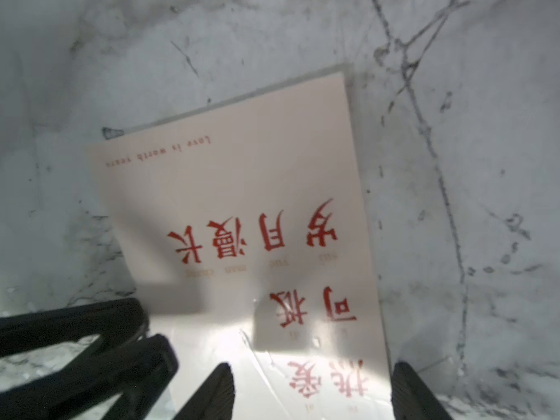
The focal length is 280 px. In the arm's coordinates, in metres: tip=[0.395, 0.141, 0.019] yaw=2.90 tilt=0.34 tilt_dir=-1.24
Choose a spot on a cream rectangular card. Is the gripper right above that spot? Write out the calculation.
Cream rectangular card: pixel (235, 186)
Where the gripper would land: (319, 365)
Gap right in the image ≈ -0.031 m
Gap up in the image ≈ 0.061 m
Image right, in the arm's axes = (cos(yaw), sin(yaw)) = (cos(2.90), sin(2.90)) = (-0.971, 0.239)
Image up, in the arm's axes = (-sin(yaw), cos(yaw)) = (-0.239, -0.971)
Move = gap right × image right + gap up × image up = -0.031 × (-0.971, 0.239) + 0.061 × (-0.239, -0.971) = (0.016, -0.067) m
Target = tip + move = (0.395, 0.141) + (0.016, -0.067) = (0.411, 0.074) m
Distance to move = √(0.016² + (-0.067)²) = 0.069 m
Lined up (within 0.02 m)? 0.069 ≥ 0.02, so no
